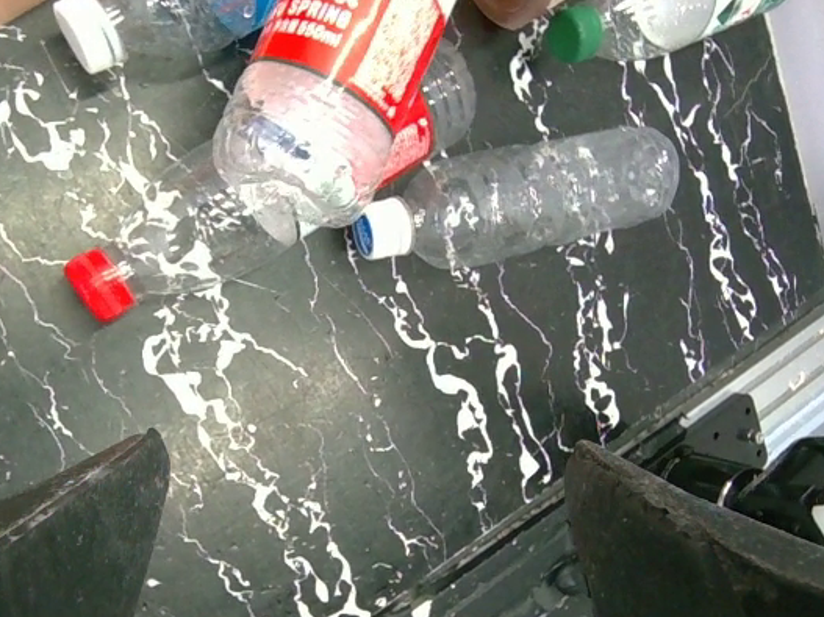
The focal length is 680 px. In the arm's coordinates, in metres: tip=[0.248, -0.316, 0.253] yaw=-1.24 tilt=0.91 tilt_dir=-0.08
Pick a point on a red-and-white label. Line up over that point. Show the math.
Red-and-white label: at (352, 33)
Where the gripper would land: (170, 378)
Offset right in the picture ≈ 0.047 m
Offset up in the picture ≈ 0.140 m
Picture right, in the arm's axes = (cos(yaw), sin(yaw)) = (cos(-1.24), sin(-1.24)) = (0.325, -0.946)
Picture up, in the arm's axes = (-sin(yaw), cos(yaw)) = (0.946, 0.325)
Move = offset right × picture right + offset up × picture up = 0.047 × (0.325, -0.946) + 0.140 × (0.946, 0.325) = (0.148, 0.001) m
Target = tip + move = (0.248, -0.316) + (0.148, 0.001) = (0.396, -0.315) m
Distance to move = √(0.148² + 0.001²) = 0.148 m
Already lined up (within 0.02 m)? 0.148 ≥ 0.02, so no
